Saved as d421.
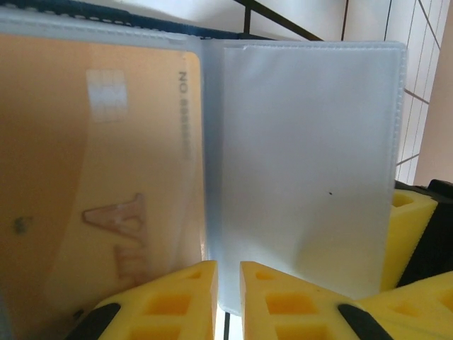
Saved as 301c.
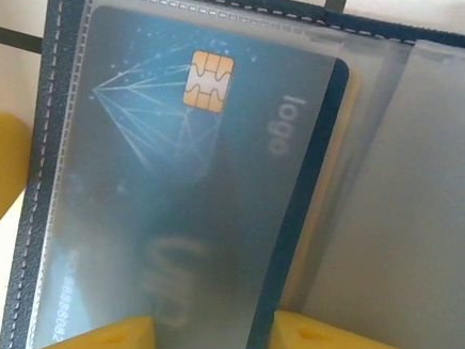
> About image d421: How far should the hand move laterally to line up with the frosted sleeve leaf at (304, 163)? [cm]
Looks like 2.2 cm right.
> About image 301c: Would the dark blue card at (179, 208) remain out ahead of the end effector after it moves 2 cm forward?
No.
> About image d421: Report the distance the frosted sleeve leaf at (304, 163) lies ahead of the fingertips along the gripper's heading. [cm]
Approximately 0.7 cm.
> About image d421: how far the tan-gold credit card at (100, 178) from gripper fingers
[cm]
Estimated at 5.4 cm.
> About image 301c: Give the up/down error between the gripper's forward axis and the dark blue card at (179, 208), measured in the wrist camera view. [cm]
I'd say 2.7 cm up.
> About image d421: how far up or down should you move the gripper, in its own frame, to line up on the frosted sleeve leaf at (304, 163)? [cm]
3.7 cm up in the tool frame.
